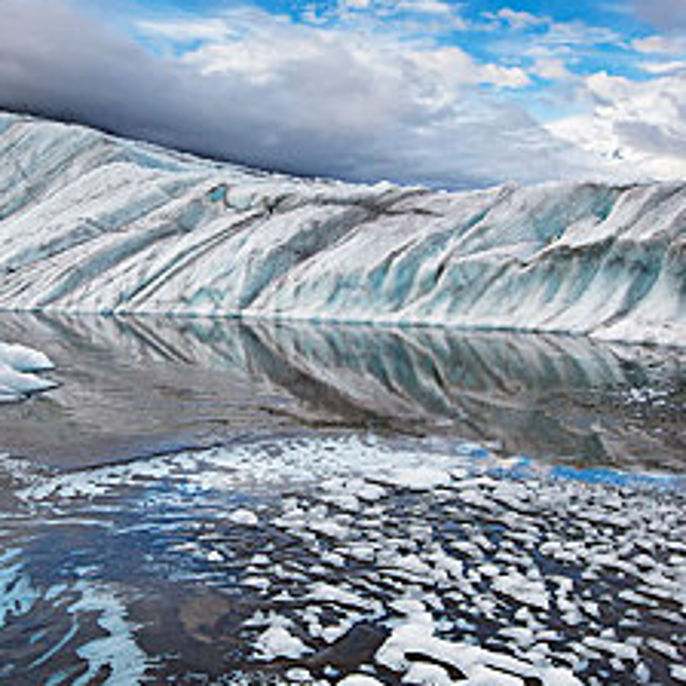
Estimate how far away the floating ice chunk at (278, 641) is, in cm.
386.3
